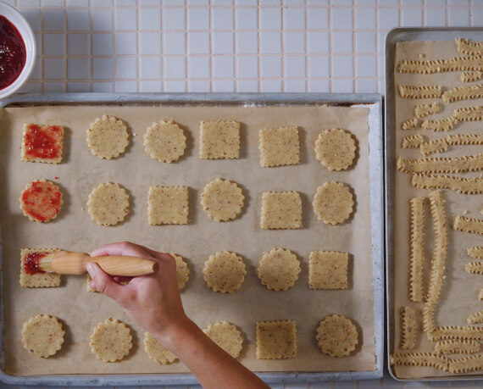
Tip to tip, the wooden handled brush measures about 5.8 inches.
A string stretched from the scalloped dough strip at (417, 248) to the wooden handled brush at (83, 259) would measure 15.6 inches.
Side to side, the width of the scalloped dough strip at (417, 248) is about 0.6 inches.
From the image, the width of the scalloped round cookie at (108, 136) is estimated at 2.0 inches.
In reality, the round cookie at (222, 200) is 2.0 inches wide.
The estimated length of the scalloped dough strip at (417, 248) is 4.9 inches.
